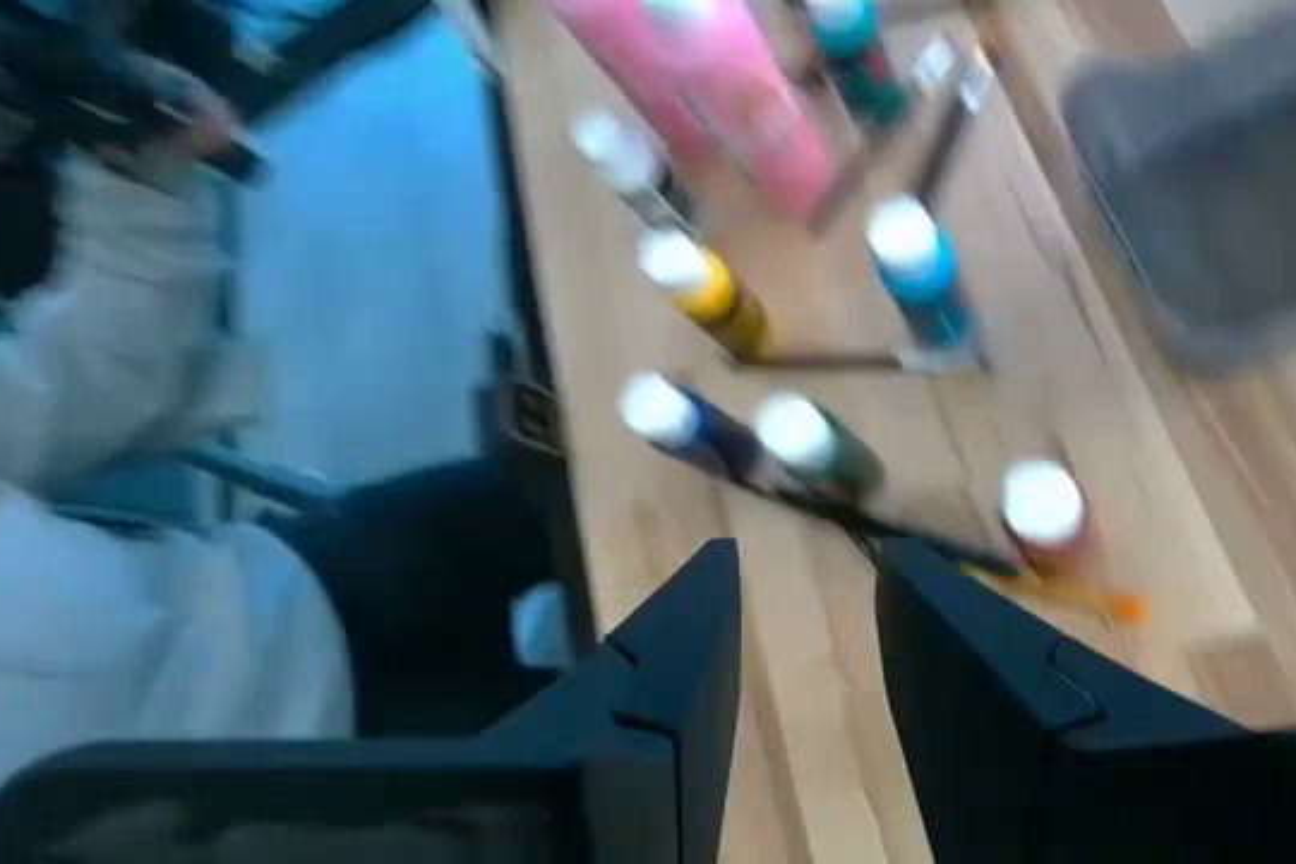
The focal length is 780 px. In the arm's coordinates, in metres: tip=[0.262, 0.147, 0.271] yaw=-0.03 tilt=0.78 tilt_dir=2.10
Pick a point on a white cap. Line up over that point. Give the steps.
White cap: at (1042, 495)
Spot straight below the gripper: (1059, 630)
Error right in the picture: about 0.010 m, ignoring height (the point only appears left of the landing spot because of the viewpoint)
Error up in the picture: about 0.044 m
Picture right, in the arm's axes = (cos(yaw), sin(yaw)) = (cos(-0.03), sin(-0.03)) = (1.000, -0.030)
Picture up, in the arm's axes = (-sin(yaw), cos(yaw)) = (0.030, 1.000)
Move = error right * picture right + error up * picture up = 0.010 * (1.000, -0.030) + 0.044 * (0.030, 1.000) = (0.011, 0.044) m
Target = tip + move = (0.262, 0.147) + (0.011, 0.044) = (0.273, 0.191) m
Length of the move = sqrt(0.011^2 + 0.044^2) = 0.045 m
Lined up to begin with (within 0.02 m)? 0.045 >= 0.02, so no
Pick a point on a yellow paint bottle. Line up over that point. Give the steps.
Yellow paint bottle: at (685, 267)
Spot straight below the gripper: (1059, 630)
Error right in the picture: about -0.139 m
Error up in the picture: about 0.167 m
Picture right, in the arm's axes = (cos(yaw), sin(yaw)) = (cos(-0.03), sin(-0.03)) = (1.000, -0.030)
Picture up, in the arm's axes = (-sin(yaw), cos(yaw)) = (0.030, 1.000)
Move = error right * picture right + error up * picture up = -0.139 * (1.000, -0.030) + 0.167 * (0.030, 1.000) = (-0.134, 0.171) m
Target = tip + move = (0.262, 0.147) + (-0.134, 0.171) = (0.128, 0.318) m
Length of the move = sqrt((-0.134)^2 + 0.171^2) = 0.217 m
Lined up to begin with (within 0.02 m)? 0.217 >= 0.02, so no
